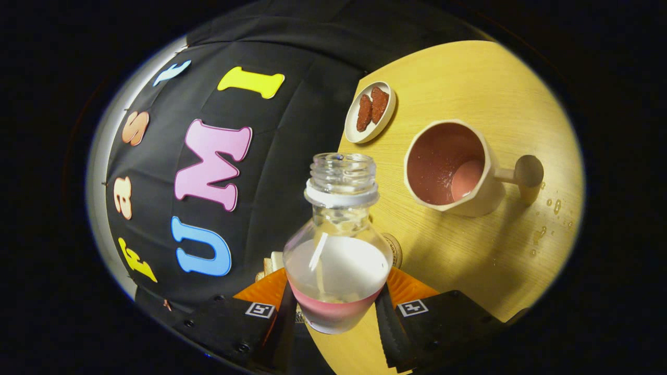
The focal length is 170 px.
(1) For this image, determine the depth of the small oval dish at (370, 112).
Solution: 42.0 cm
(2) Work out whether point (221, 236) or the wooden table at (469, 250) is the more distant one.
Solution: Point (221, 236)
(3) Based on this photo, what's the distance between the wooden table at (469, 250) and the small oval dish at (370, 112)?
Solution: 44.0 cm
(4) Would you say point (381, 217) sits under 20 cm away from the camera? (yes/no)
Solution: No
